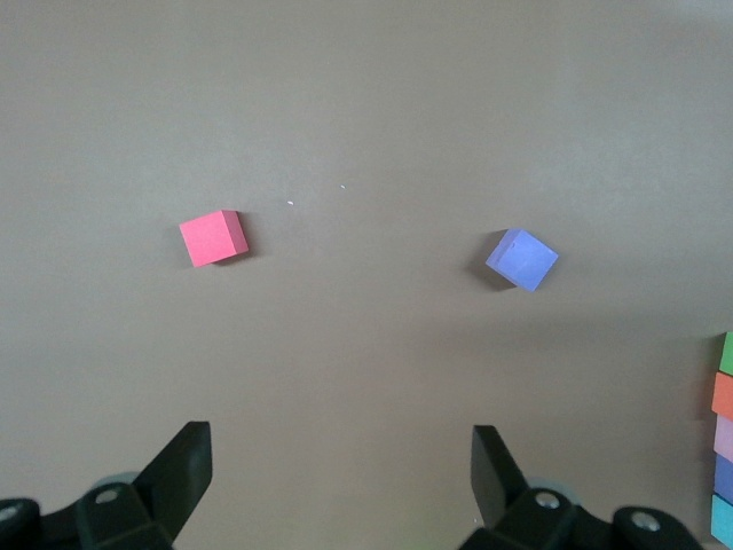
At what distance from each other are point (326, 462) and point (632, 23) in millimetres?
749

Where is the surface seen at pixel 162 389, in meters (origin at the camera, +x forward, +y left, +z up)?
(0.659, 0.311, -0.163)

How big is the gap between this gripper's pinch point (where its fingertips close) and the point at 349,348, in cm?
48.5

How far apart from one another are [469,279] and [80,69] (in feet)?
1.995

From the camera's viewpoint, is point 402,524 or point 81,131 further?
point 402,524

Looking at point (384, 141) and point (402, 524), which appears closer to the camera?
point (384, 141)

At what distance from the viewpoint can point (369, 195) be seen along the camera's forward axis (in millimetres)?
619

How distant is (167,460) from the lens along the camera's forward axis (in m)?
0.123

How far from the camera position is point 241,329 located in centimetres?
64.6

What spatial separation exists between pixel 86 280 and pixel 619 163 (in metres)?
0.773

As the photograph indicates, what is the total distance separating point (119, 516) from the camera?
9.8 centimetres

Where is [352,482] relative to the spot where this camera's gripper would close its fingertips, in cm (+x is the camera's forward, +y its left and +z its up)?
(51.1, 1.7, -24.8)

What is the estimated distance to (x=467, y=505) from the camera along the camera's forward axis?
67.7 cm

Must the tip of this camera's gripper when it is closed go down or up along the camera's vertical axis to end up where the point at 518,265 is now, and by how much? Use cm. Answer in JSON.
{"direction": "up", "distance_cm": 8.1}

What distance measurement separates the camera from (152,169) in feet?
2.024

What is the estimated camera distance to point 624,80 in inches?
23.44

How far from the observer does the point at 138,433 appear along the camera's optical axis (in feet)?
2.195

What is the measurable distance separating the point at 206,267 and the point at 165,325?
0.108 meters

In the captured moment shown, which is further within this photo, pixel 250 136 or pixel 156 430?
pixel 156 430

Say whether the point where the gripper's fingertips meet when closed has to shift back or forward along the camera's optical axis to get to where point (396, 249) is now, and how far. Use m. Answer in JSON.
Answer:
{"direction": "forward", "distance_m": 0.463}

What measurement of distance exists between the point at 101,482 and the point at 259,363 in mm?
318

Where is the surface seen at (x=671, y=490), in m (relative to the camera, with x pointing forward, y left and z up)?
(0.670, -0.459, -0.321)

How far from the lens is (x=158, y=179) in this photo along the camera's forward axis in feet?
2.029

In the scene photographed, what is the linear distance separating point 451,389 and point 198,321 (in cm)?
38.3

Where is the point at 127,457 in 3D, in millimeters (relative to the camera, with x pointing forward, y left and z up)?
(674, 371, -272)
